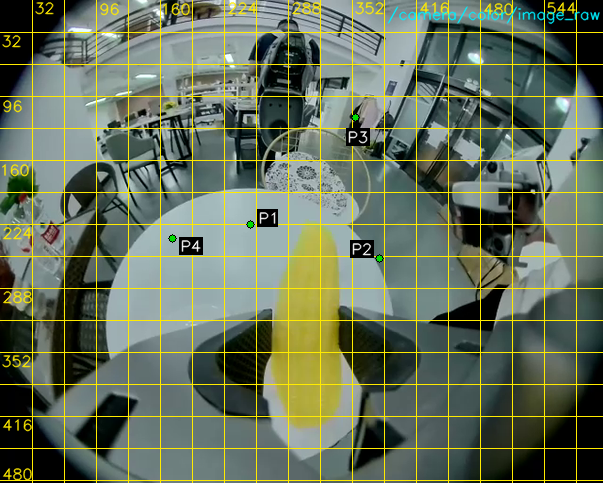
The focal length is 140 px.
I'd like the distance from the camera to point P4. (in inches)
8.6
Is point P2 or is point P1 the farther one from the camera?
point P2
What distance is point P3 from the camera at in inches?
130.2
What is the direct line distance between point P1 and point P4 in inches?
6.3
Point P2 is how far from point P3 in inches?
173.1
